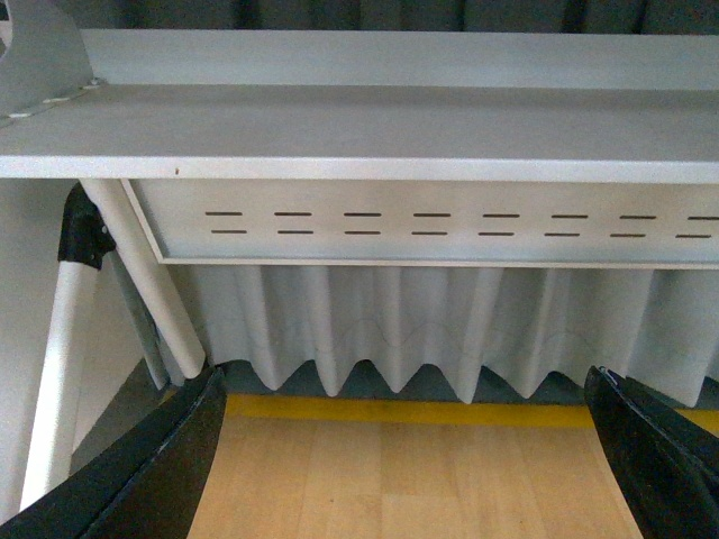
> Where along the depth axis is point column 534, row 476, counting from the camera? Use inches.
27.4 in
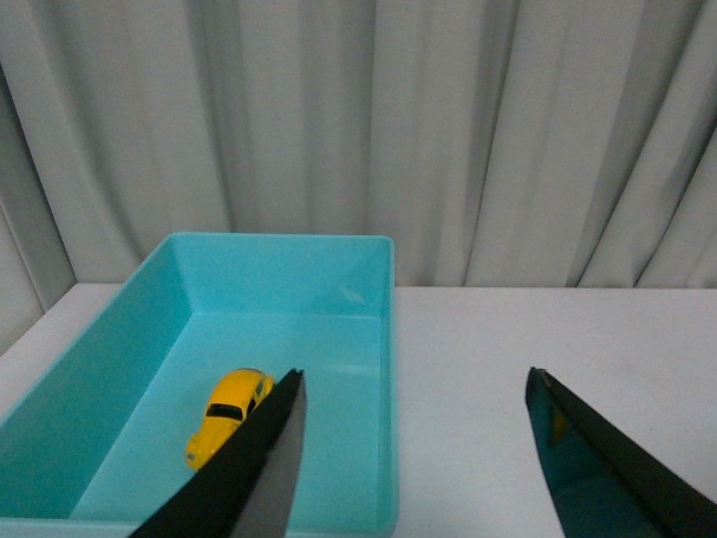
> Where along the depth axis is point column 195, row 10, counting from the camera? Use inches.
16.8 in
